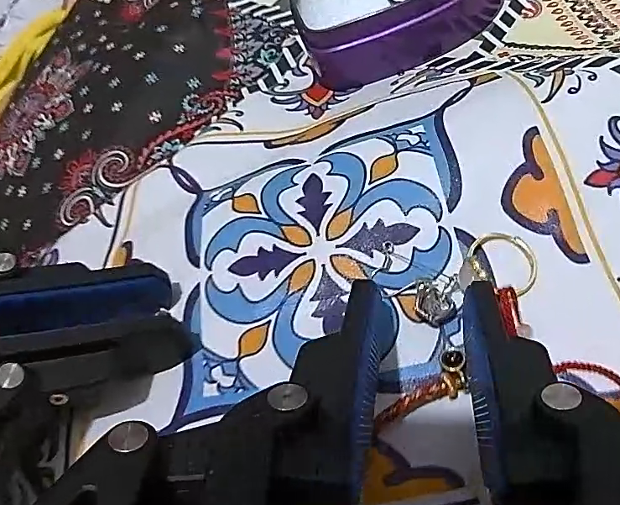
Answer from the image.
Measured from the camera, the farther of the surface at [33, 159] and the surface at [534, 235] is the surface at [33, 159].
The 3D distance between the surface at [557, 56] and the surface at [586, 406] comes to 14.8 centimeters.
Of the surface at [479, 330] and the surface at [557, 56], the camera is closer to the surface at [479, 330].
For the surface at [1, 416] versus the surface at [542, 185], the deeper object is the surface at [542, 185].
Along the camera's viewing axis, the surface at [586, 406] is 7.3 centimeters out.
